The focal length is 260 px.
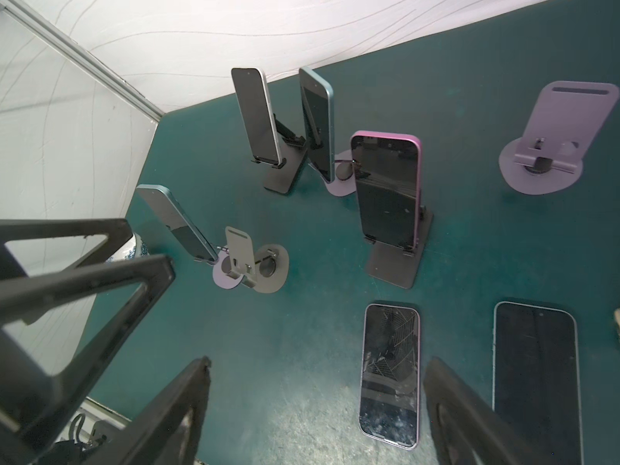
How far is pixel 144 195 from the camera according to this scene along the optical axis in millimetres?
395

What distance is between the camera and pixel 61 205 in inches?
25.94

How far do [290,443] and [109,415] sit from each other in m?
0.413

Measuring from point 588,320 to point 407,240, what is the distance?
196mm

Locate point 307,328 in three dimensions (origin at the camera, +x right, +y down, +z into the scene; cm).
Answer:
(-0.3, 13.8, 40.8)

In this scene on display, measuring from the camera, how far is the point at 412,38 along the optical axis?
499 mm

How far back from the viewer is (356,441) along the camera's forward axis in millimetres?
335

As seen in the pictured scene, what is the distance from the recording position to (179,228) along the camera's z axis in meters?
0.418

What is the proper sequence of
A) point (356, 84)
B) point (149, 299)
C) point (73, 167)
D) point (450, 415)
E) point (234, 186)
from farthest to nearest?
point (73, 167)
point (234, 186)
point (356, 84)
point (149, 299)
point (450, 415)

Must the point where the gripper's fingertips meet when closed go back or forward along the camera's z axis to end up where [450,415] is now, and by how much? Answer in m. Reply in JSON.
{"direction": "back", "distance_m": 0.019}

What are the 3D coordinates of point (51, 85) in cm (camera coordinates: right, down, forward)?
(-62.4, -33.3, 63.5)

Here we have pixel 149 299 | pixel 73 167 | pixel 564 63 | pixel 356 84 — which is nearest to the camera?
pixel 149 299

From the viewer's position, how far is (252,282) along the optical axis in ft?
1.361

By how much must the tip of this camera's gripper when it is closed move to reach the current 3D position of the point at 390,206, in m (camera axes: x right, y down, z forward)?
(0.090, -0.075, 0.197)

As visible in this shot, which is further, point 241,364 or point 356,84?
point 356,84

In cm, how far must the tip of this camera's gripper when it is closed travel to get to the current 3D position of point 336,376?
30.8

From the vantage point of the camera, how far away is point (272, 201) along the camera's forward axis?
0.520 metres

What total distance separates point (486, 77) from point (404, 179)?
0.968ft

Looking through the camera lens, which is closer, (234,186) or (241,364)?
(241,364)

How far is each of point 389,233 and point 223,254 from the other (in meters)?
0.342

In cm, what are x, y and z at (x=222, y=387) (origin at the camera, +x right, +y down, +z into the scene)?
(-14.4, 24.0, 44.3)

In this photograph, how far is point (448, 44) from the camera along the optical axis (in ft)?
1.470

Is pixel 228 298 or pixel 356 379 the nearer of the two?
pixel 356 379

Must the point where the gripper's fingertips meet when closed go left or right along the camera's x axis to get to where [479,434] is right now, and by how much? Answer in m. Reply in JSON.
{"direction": "right", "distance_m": 0.040}

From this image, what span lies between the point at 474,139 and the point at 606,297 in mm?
234

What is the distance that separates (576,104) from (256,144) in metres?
0.420

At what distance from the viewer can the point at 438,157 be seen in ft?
1.298
